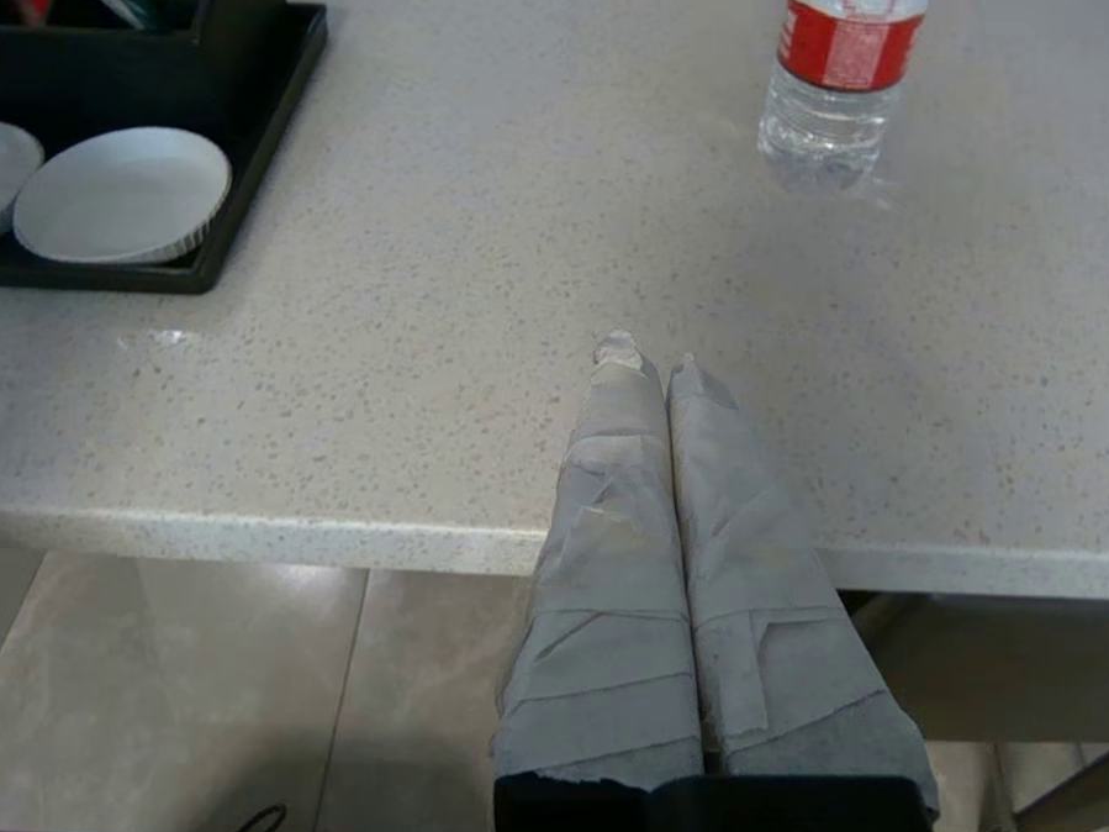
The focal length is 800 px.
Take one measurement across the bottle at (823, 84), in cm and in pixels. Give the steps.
Real size ≈ 6.7 cm
Edges: (772, 72), (897, 101)
Apparent size = √((897 - 772)² + (101 - 72)²) = 128 px
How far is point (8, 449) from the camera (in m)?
0.332
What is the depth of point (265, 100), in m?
0.461
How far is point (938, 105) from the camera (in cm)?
47.0
